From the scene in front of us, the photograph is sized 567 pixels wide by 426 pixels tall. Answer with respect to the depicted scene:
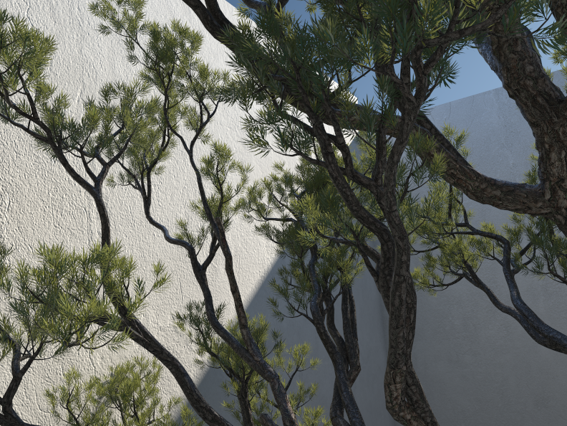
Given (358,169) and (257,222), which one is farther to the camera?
(257,222)

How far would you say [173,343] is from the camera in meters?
2.63

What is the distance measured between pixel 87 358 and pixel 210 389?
2.37 feet

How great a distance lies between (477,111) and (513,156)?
1.40ft

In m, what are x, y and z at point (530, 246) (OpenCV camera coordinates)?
(0.81, 0.11, 2.11)

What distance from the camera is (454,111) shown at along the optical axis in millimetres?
4613

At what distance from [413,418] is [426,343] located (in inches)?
131

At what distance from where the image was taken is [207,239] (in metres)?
2.99

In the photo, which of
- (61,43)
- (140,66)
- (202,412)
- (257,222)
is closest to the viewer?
(202,412)

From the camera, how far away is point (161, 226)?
204cm

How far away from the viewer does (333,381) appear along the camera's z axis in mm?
3787

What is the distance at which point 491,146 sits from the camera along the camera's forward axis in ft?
14.5

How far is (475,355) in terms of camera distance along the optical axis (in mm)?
4247

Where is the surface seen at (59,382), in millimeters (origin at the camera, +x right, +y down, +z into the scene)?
(-761, 575, 2101)

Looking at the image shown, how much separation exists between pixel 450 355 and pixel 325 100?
3.67 metres

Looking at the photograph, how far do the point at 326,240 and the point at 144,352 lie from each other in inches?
54.8

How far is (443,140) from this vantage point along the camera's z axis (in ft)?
4.92

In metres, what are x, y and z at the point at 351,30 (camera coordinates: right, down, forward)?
(0.13, -0.34, 1.22)

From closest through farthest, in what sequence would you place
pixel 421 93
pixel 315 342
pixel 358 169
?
pixel 421 93
pixel 358 169
pixel 315 342

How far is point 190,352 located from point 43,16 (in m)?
1.46

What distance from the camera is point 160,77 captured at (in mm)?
2024

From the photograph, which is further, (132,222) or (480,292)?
(480,292)

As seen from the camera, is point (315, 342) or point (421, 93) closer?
point (421, 93)
